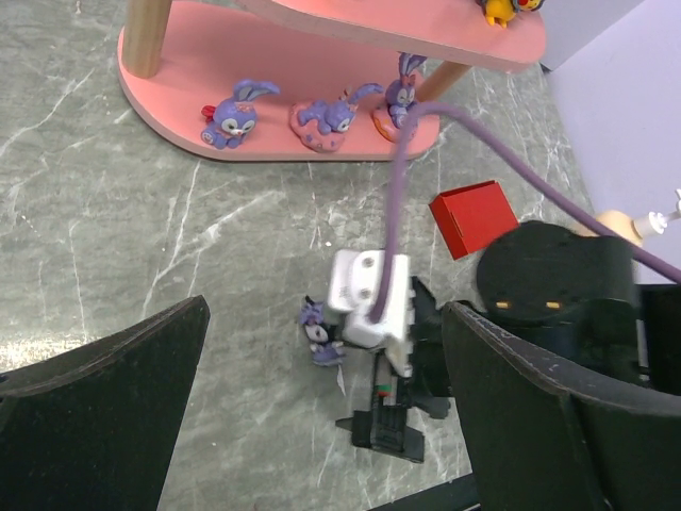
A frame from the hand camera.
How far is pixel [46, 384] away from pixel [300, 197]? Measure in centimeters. ~38.5cm
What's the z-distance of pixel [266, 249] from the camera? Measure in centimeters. Around 40.7cm.
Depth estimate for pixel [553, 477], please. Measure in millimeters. I'd estimate 70mm.
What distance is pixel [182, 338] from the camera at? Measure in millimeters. The camera is 127mm from pixel [182, 338].
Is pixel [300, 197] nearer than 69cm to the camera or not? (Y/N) Y
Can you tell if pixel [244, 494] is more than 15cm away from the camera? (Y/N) Y
